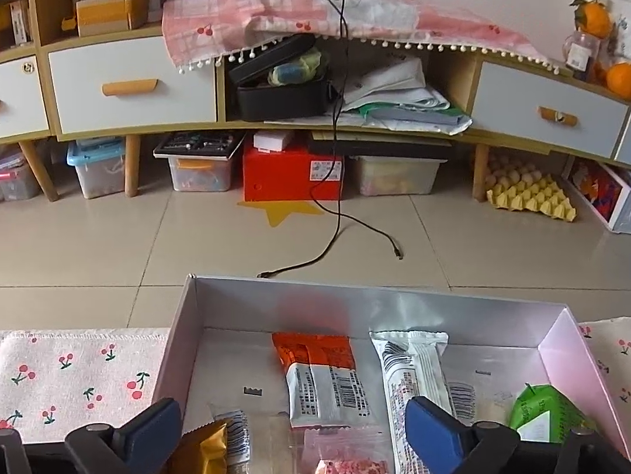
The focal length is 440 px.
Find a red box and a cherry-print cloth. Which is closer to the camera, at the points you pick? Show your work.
Red box: pixel (288, 175), depth ≈ 93.5 cm
Cherry-print cloth: pixel (28, 391), depth ≈ 23.2 cm
Compare the depths: 23.2 < 93.5
Answer: cherry-print cloth
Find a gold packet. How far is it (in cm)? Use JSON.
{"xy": [197, 468], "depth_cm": 18.2}
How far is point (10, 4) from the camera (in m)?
0.688
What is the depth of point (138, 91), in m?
0.768
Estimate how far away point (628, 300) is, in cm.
82.2
